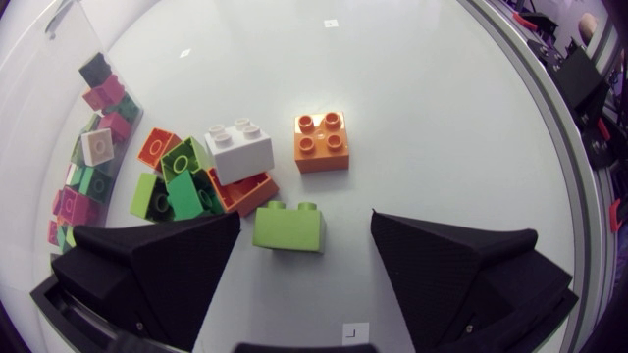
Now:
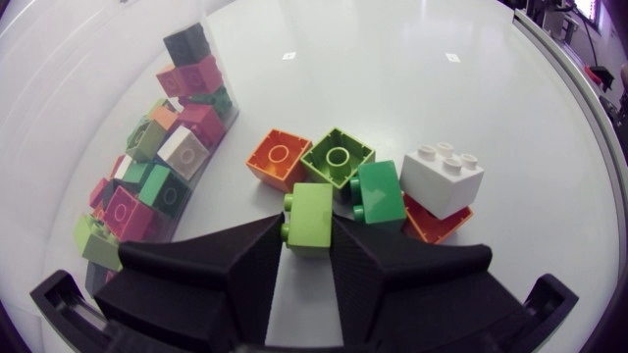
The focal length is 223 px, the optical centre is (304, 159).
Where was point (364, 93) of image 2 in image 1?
[231, 77]
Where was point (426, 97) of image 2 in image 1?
[285, 70]
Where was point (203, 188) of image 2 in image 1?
[122, 177]
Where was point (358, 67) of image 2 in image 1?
[235, 53]
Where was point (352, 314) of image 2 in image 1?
on the gripper
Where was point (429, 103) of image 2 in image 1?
[285, 75]
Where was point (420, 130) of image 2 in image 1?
[268, 102]
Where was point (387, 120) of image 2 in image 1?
[242, 98]
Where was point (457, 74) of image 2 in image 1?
[329, 40]
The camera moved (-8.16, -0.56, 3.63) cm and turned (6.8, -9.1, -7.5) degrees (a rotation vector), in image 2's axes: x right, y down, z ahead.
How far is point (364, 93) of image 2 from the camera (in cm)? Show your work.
In image 1: (231, 77)
Lens distortion: too large to triangulate
Depth by eye ~ 18.3 cm
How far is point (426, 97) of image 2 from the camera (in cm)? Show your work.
In image 1: (285, 70)
Lens distortion: too large to triangulate
Depth by eye ~ 16.6 cm
